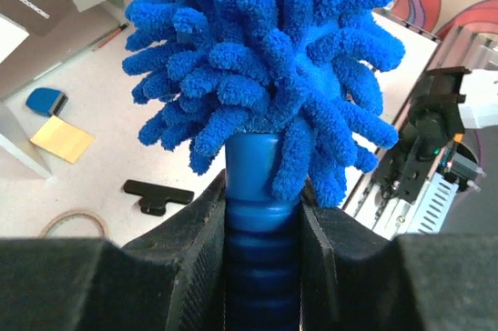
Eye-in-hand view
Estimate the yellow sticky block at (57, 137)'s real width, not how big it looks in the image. 5.0 cm
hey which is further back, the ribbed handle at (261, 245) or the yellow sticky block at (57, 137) The yellow sticky block
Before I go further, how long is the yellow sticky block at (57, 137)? 7.5 cm
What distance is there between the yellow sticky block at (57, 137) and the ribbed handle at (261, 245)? 53.9 cm
